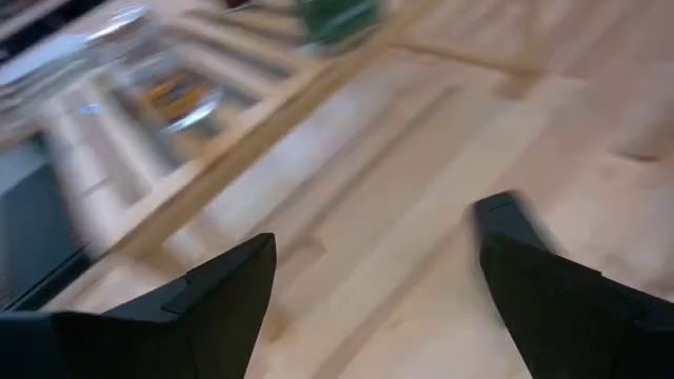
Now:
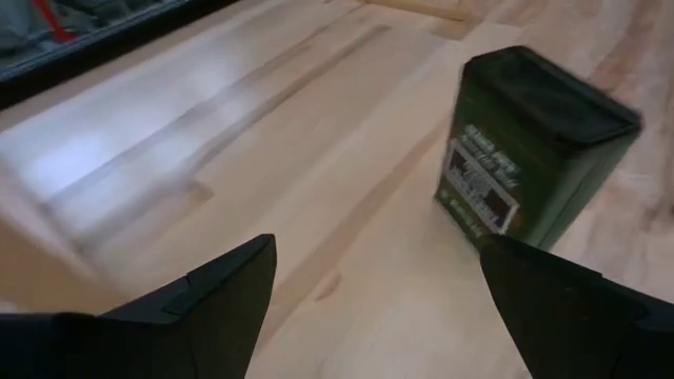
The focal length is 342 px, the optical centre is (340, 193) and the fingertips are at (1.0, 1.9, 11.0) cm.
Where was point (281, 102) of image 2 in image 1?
[369, 172]
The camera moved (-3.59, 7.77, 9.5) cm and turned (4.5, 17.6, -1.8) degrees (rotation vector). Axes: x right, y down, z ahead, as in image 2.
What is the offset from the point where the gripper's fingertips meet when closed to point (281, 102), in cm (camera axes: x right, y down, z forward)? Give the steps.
In image 1: (369, 172)
Lens distortion: small
Corrected for the turn = (369, 172) rotated by (-4.5, -17.6, 1.8) degrees = (263, 198)
Parallax in y = 198 - 102 = 96 px
Pixels from centre = 198 - 193 = 5 px
Depth = (focal length * move down - pixels from centre * move ahead) / parallax = (342 * 7.77 - 5 * 9.5) / 96 = (2657.34 - 47.5) / 96 = 2609.84 / 96 = 27.2 cm
Right of the camera = (x - centre x) * depth / focal length = (281 - 340) * 27.2 / 342 = -4.7 cm
Down from the camera = (y - centre y) * depth / focal length = (102 - 193) * 27.2 / 342 = -7.2 cm
From the fingertips = (right, down, depth) - fingertips = (-4.7, -7.2, 27.2) - (1.0, 1.9, 11.0) = (-5.7, -9.1, 16.2) cm
Between the fingers? no
